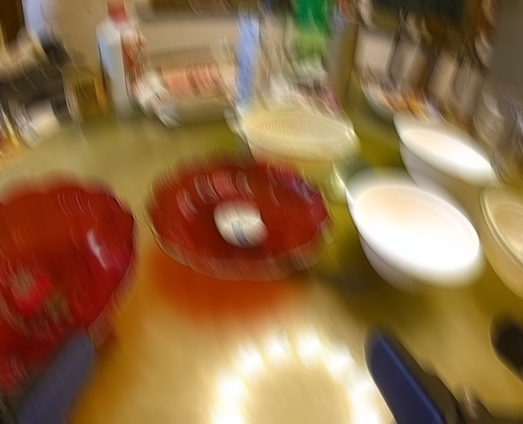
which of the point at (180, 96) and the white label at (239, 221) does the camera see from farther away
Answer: Between the point at (180, 96) and the white label at (239, 221), the one lying at greater depth is the point at (180, 96).
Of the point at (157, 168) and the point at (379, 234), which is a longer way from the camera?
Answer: Depth comparison of the point at (157, 168) and the point at (379, 234): the farther is the point at (157, 168).
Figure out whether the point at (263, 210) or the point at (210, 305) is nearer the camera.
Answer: Of the point at (210, 305) and the point at (263, 210), the one in front from the camera's view is the point at (210, 305).
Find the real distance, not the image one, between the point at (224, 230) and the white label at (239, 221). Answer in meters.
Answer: Straight-line distance, the point at (224, 230) to the white label at (239, 221): 0.020 m.
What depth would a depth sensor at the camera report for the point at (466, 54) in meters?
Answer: The picture puts the point at (466, 54) at a depth of 1.055 m.
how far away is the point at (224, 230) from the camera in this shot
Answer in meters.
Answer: The point at (224, 230) sits 0.288 m from the camera.
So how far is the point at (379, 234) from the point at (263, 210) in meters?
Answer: Taking depth into account, the point at (379, 234) and the point at (263, 210) are 0.115 m apart.
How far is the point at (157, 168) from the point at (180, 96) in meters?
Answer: From the point at (157, 168) to the point at (180, 96) it is 0.186 m.
